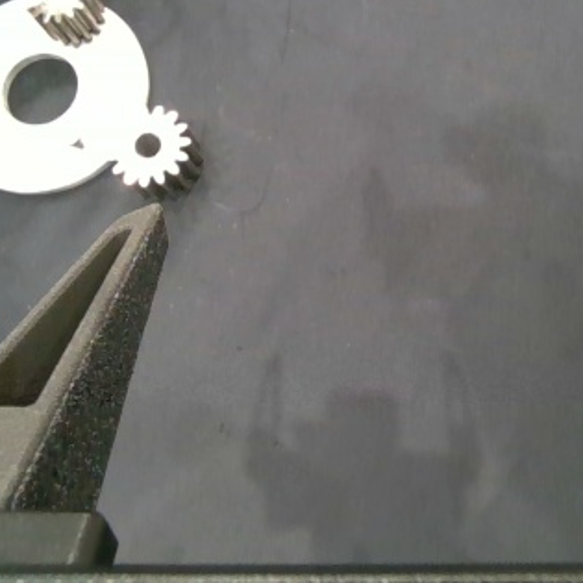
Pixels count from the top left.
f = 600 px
Query: Does nudging the silver flared-tooth larger gear at (65, 8) toward the left edge of the picture mean closing in on the smaller gear at (161, 165) sideways?
Result: No.
Query: If the silver flared-tooth larger gear at (65, 8) and the smaller gear at (161, 165) were packed into a tray keeping their left-to-right order from the photo, which end would the smaller gear at (161, 165) go in, left or right?
Result: Right.
